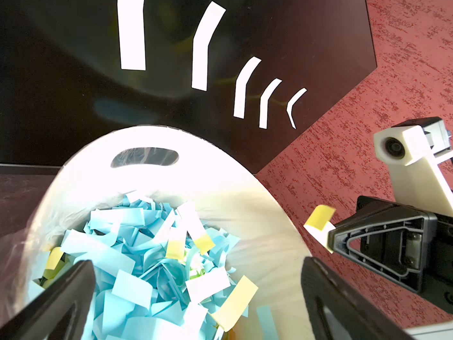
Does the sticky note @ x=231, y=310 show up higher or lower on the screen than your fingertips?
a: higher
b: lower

b

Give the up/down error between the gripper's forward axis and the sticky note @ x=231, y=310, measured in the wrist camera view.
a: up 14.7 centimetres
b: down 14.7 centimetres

b

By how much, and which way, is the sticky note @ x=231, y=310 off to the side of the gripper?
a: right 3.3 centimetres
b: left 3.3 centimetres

a

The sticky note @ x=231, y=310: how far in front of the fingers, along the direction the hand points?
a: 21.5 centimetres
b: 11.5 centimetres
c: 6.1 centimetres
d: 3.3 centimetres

c

